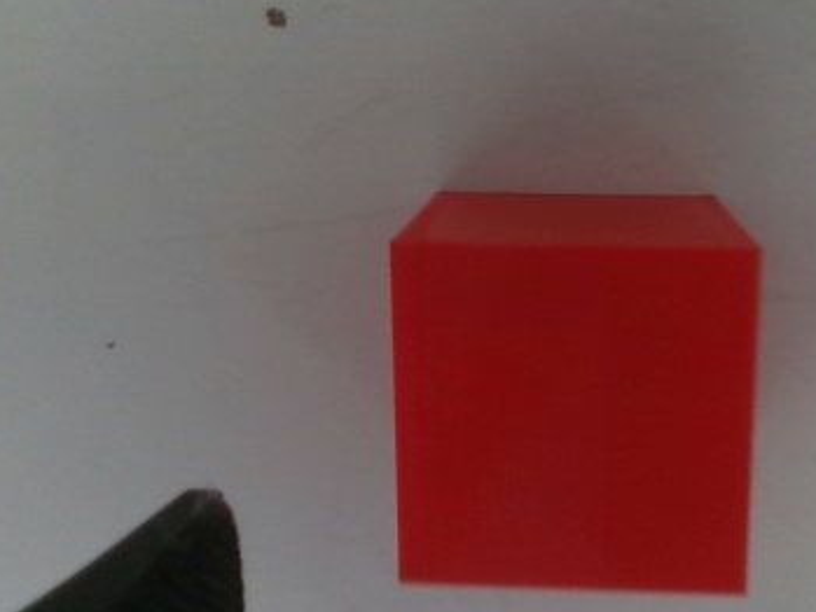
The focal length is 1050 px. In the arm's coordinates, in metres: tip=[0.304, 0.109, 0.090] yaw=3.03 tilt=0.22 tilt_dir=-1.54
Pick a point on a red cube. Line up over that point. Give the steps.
Red cube: at (574, 388)
Where the gripper would land: (553, 526)
Error right in the picture ≈ 0.003 m
Error up in the picture ≈ 0.018 m
Picture right, in the arm's axes = (cos(yaw), sin(yaw)) = (cos(3.03), sin(3.03)) = (-0.994, 0.111)
Picture up, in the arm's axes = (-sin(yaw), cos(yaw)) = (-0.111, -0.994)
Move = error right × picture right + error up × picture up = 0.003 × (-0.994, 0.111) + 0.018 × (-0.111, -0.994) = (-0.005, -0.018) m
Goal = tip + move = (0.304, 0.109) + (-0.005, -0.018) = (0.299, 0.091) m
Distance to move = √((-0.005)² + (-0.018)²) = 0.019 m
Lined up before moving (within 0.02 m)? 0.019 < 0.02, so yes
